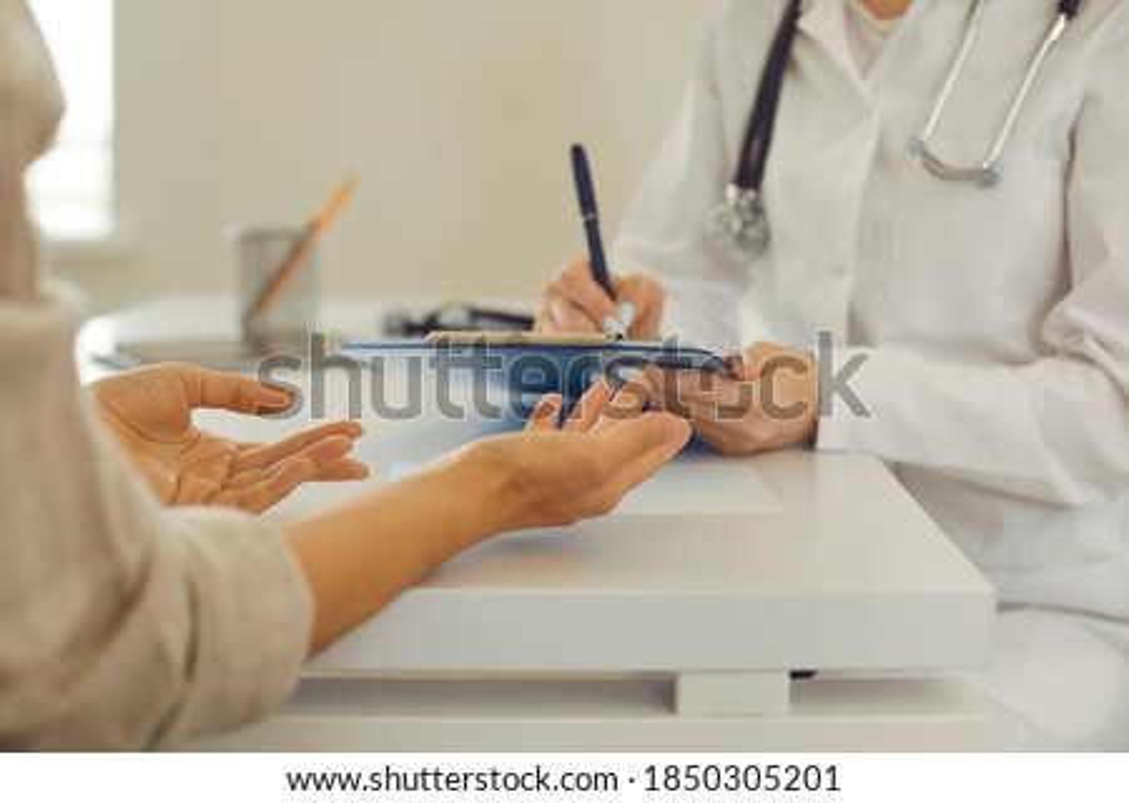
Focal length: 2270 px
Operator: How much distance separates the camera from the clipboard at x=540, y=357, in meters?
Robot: 1.433 meters.
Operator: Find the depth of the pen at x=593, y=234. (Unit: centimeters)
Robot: 164.0 centimeters.
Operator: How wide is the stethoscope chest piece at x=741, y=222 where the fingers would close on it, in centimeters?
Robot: 4.3 centimeters.
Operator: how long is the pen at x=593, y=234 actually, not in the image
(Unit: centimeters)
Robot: 14.1 centimeters.
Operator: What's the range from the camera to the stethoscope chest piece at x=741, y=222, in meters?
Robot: 1.760 meters.
